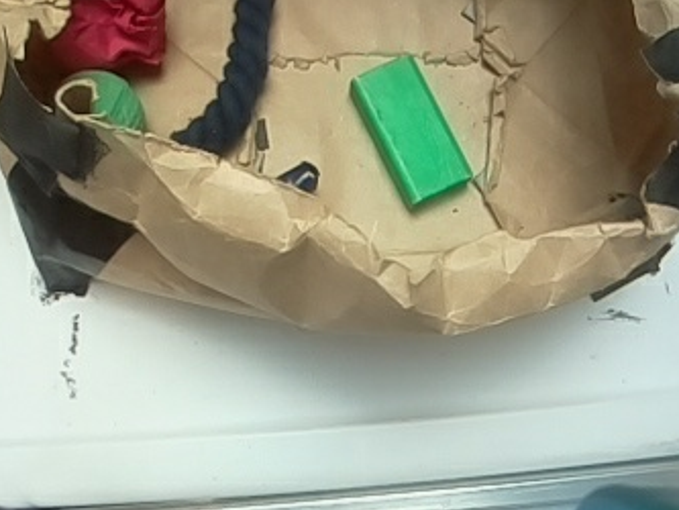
Q: From the camera, how far is the spot at (262, 43)? Tell me briefly.
A: From the viewpoint of this photo, the spot at (262, 43) is 30.0 centimeters away.
Q: Find the depth of the spot at (158, 166). Tell me briefly.
A: The spot at (158, 166) sits 19.1 centimeters from the camera.
Q: The spot at (531, 147) from the spot at (262, 43), distance? Tell me briefly.
A: The spot at (262, 43) lies at a distance from the spot at (531, 147) of about 12.7 centimeters.
Q: Let me know the depth of the spot at (531, 147). Tell me briefly.
A: From the lens, the spot at (531, 147) is about 30.8 centimeters away.
Q: how far is the spot at (398, 82) from the spot at (158, 166) in real life
Tell me briefly.
A: Measured point to point, the spot at (158, 166) and the spot at (398, 82) are 14.5 centimeters apart.
Q: What distance is the spot at (398, 82) from the camera at? Tell me briefly.
A: The depth of the spot at (398, 82) is 30.3 centimeters.
Q: How far is the spot at (582, 472) from the spot at (608, 433)? Tell me briefly.
A: Straight-line distance, the spot at (582, 472) to the spot at (608, 433): 2.1 centimeters.
